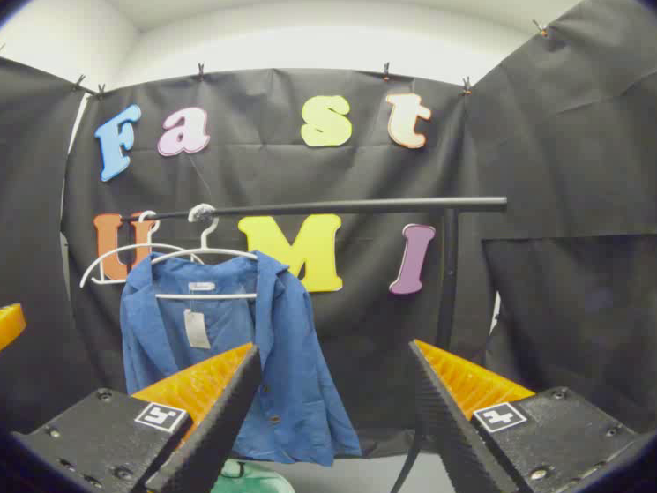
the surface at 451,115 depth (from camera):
102.6 centimetres
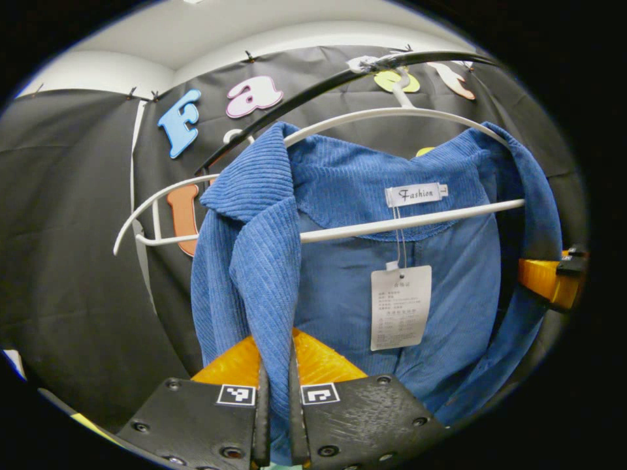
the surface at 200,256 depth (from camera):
13.1 centimetres
